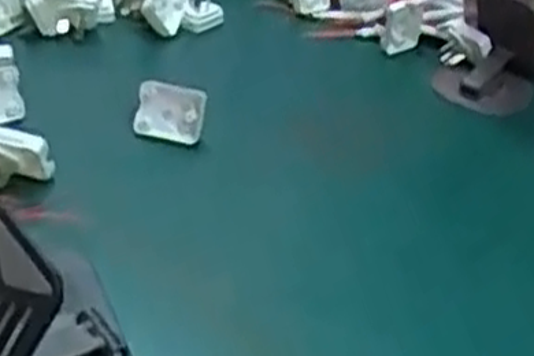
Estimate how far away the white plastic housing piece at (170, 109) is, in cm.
71.6
